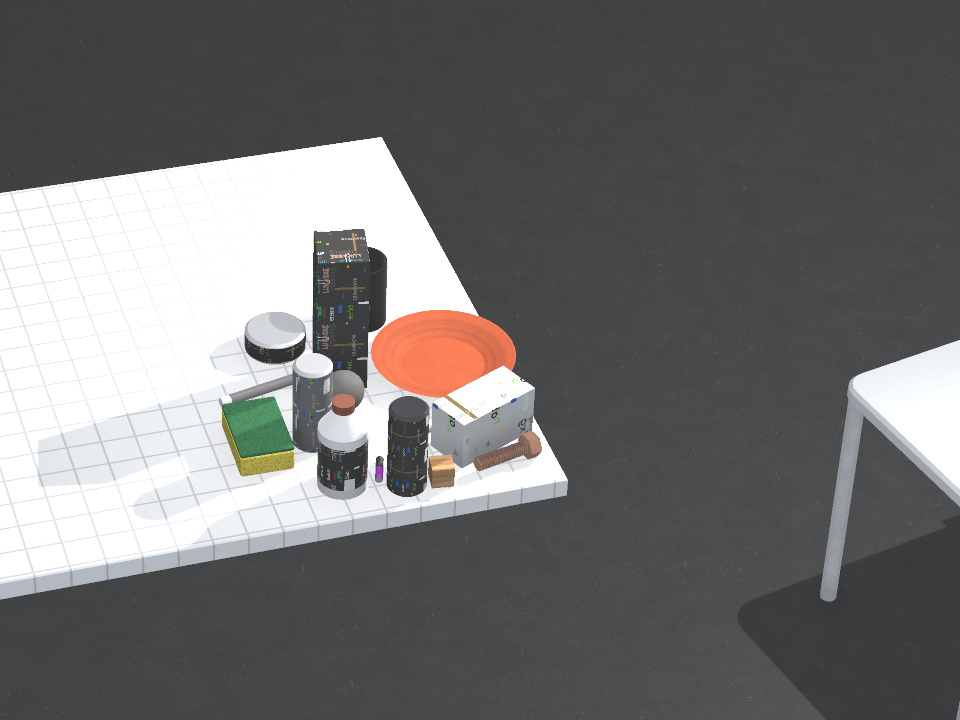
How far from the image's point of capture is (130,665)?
16.373ft

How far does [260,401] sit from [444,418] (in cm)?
25.4

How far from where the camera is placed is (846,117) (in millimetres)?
6407

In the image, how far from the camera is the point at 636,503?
17.626 ft

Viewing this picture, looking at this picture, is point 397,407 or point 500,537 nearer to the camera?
point 397,407

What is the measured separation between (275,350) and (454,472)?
0.350 metres

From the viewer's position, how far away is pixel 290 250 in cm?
440.4

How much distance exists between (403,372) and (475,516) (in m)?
1.182

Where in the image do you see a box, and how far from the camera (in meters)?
[341,299], 4.056 meters

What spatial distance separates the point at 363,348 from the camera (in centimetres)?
411.1

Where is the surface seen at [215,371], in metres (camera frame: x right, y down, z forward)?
(-0.365, 0.016, 4.170)

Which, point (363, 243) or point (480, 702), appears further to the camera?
point (480, 702)

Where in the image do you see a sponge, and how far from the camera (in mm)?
(257,436), 4002 mm

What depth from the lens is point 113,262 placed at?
4.363 m

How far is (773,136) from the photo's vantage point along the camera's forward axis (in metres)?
6.337

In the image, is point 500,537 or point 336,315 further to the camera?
point 500,537

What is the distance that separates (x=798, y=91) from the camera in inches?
255.14

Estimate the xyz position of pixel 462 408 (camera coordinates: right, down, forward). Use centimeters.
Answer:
(-2.3, 6.4, 400.7)

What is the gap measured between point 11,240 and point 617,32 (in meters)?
2.512
